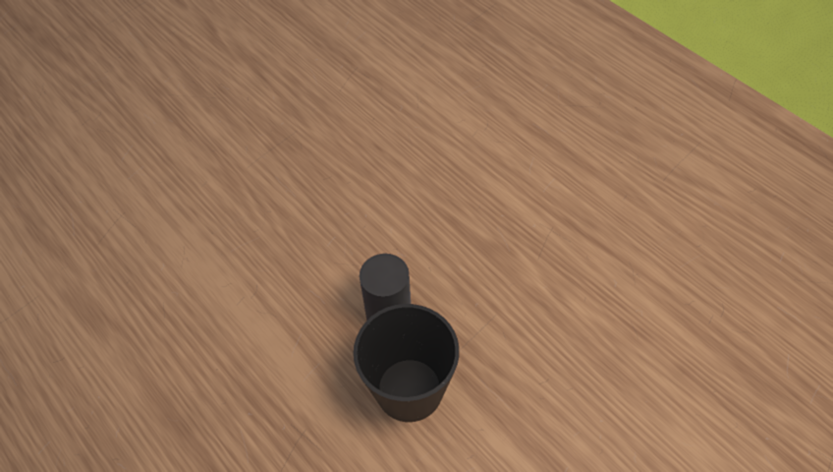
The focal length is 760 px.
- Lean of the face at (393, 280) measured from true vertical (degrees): 90
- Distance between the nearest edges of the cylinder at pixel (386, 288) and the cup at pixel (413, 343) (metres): 0.015
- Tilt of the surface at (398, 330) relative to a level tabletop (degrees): 81
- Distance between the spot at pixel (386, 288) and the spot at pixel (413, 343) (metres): 0.053
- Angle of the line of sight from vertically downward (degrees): 34
